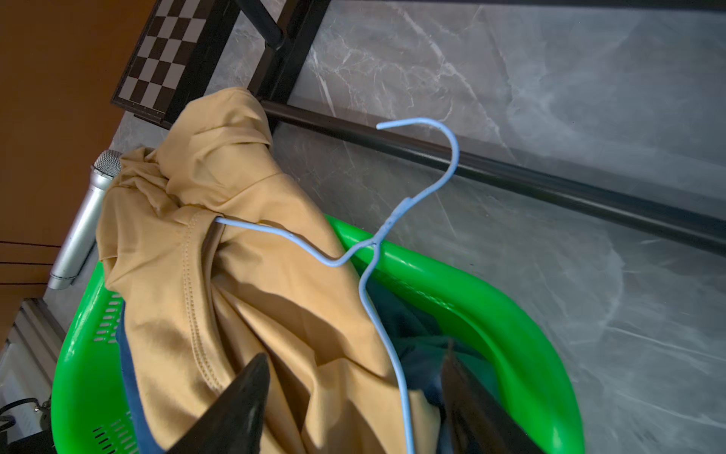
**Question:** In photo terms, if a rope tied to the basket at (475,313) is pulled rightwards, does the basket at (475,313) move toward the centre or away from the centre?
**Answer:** Away from the centre.

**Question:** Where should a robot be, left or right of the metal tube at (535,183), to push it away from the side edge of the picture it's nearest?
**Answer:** Right.

